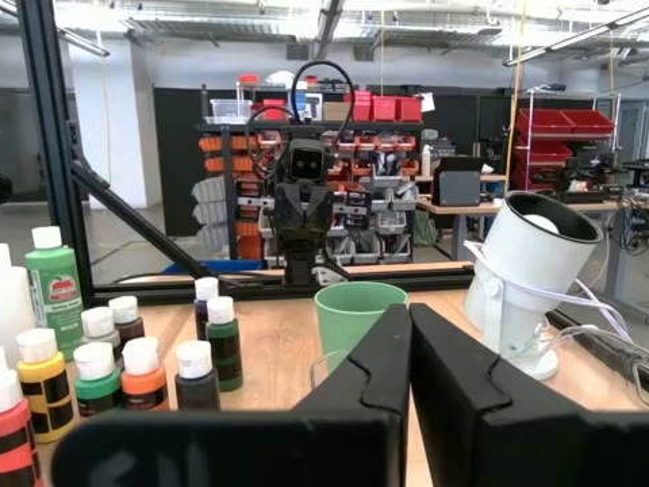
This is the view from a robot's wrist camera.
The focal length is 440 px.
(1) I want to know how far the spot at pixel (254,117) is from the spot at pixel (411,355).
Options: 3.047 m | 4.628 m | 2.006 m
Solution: 2.006 m
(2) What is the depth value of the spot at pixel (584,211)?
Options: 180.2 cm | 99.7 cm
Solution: 180.2 cm
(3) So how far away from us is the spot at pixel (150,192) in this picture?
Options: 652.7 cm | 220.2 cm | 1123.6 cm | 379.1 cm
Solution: 379.1 cm
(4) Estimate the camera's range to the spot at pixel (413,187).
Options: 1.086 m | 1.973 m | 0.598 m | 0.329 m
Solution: 1.973 m
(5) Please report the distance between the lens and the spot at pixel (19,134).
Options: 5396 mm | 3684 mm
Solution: 3684 mm
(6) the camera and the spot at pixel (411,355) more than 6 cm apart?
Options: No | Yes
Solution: Yes
